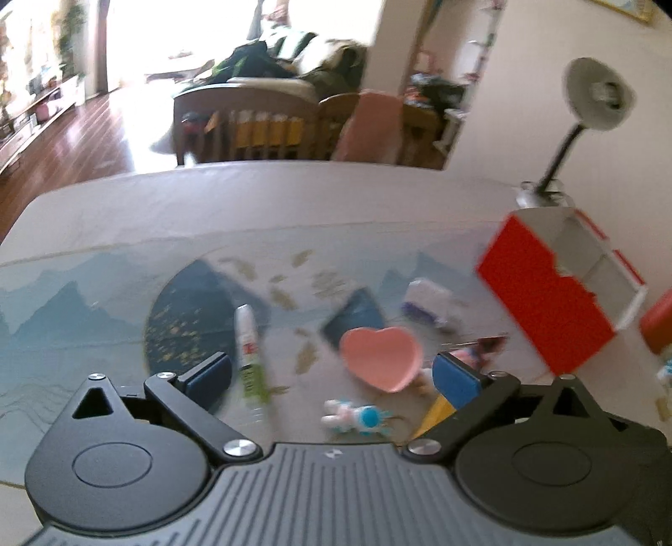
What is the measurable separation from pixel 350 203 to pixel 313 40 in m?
2.227

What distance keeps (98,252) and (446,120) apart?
3.560 metres

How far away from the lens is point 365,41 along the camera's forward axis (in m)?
1.609

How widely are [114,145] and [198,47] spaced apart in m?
2.087

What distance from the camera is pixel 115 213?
361 mm

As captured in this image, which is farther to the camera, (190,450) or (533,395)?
(533,395)

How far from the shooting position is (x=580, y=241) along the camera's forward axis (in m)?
0.462

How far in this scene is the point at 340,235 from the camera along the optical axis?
16.26 inches

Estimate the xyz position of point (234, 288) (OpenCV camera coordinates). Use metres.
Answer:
(-0.104, 0.009, 0.320)

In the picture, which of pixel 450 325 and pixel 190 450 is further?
pixel 450 325

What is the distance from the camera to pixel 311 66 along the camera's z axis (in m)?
1.787

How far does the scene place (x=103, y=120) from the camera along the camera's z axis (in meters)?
2.378

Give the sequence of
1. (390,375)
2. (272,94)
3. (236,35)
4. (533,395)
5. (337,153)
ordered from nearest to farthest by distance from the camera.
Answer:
(533,395) → (390,375) → (272,94) → (337,153) → (236,35)

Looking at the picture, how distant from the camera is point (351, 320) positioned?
0.322 m

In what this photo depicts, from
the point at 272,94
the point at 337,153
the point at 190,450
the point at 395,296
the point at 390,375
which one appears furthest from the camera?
the point at 337,153

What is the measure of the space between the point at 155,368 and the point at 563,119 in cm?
112.1

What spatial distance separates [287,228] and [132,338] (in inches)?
9.16

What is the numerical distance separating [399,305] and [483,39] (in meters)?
3.536

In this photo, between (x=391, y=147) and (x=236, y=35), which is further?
(x=236, y=35)

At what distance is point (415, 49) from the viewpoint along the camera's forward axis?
5.371 ft

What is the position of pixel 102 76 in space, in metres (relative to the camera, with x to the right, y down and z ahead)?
(-3.121, -2.761, 2.693)

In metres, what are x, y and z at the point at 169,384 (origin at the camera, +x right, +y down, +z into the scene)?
(-0.052, 0.034, 0.088)

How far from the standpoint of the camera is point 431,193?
1.820 ft
